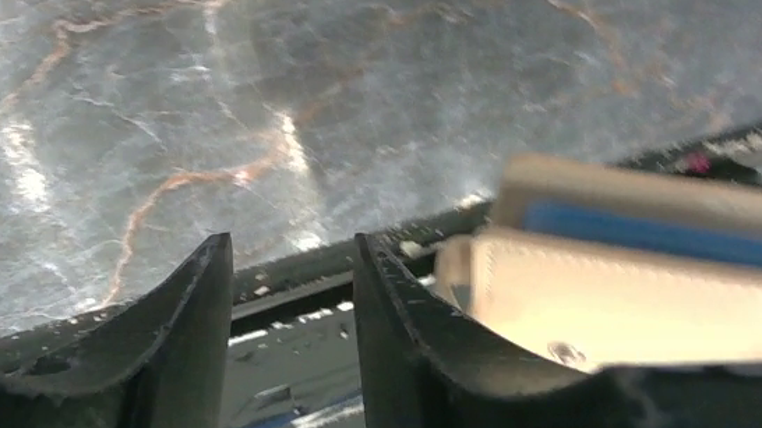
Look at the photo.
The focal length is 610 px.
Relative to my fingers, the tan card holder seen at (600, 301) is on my right.
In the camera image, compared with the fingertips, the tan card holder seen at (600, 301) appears lower.
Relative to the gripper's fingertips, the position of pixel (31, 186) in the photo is higher.
